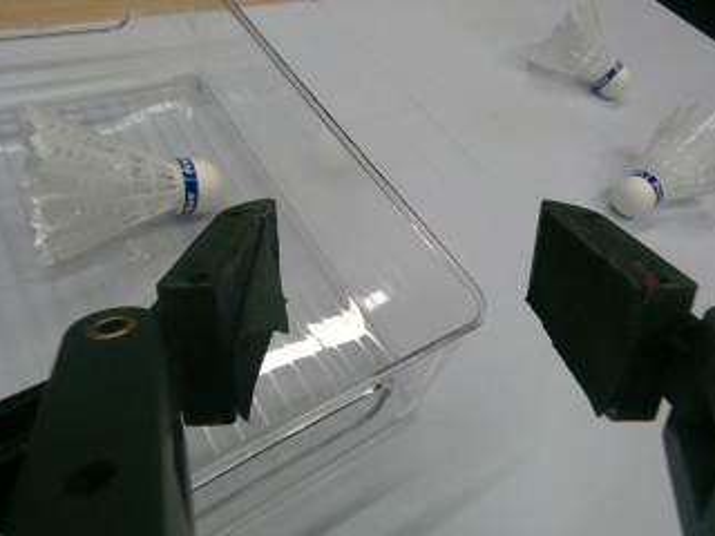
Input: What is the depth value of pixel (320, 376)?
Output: 20.5 cm.
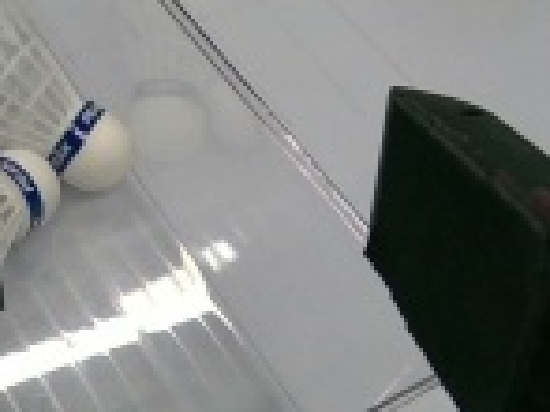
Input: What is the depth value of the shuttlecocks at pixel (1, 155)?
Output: 23.0 cm.
